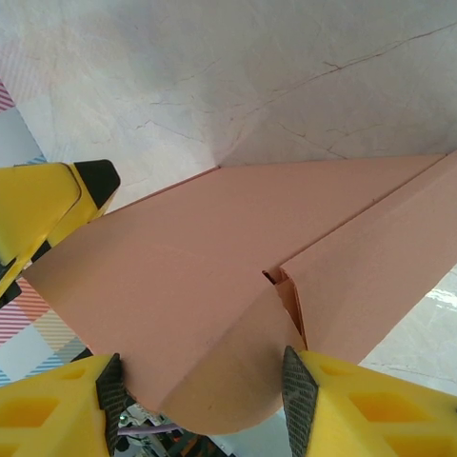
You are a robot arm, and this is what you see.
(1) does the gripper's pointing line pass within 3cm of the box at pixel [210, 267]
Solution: yes
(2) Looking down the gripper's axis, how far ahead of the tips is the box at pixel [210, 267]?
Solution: 0.029m
